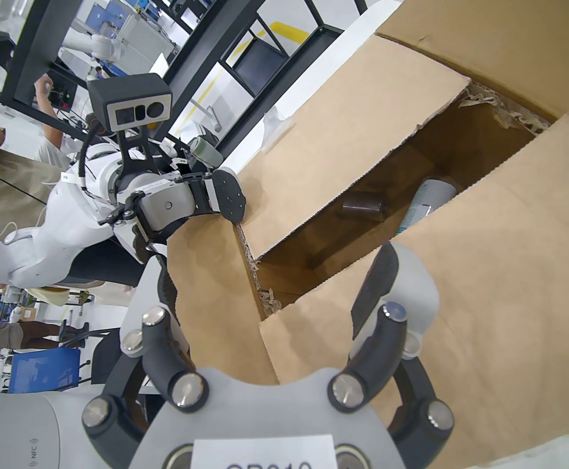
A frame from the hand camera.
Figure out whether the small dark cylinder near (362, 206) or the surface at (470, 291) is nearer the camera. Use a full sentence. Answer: Measured from the camera, the closer of the surface at (470, 291) and the small dark cylinder near (362, 206) is the surface at (470, 291).
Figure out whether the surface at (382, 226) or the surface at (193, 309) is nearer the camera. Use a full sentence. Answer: Measured from the camera, the closer of the surface at (193, 309) and the surface at (382, 226) is the surface at (193, 309).
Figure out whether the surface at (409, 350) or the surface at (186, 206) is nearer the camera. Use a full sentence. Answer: Measured from the camera, the closer of the surface at (186, 206) and the surface at (409, 350) is the surface at (409, 350).
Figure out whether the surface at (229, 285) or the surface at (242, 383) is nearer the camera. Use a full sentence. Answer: Measured from the camera, the closer of the surface at (242, 383) and the surface at (229, 285) is the surface at (242, 383).
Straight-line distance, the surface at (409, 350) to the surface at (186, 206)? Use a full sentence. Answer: The Euclidean distance from the surface at (409, 350) to the surface at (186, 206) measures 24.1 cm.
